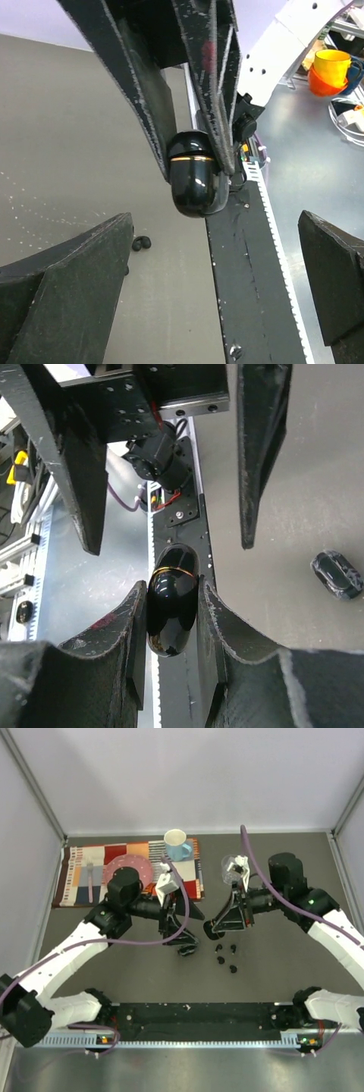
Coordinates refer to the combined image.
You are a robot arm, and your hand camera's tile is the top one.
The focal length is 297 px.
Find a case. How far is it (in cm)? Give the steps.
Location: (192, 173)
Edges: (186, 131), (207, 215)
Span in pixels = √((207 - 186)² + (215 - 131)²) = 87 px
Actual span ≈ 4.3 cm
Depth = focal length · actual span / span in pixels = 297 · 4.3 / 87 = 14.7 cm
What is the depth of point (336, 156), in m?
0.698
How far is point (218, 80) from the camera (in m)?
0.145
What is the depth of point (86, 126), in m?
0.515
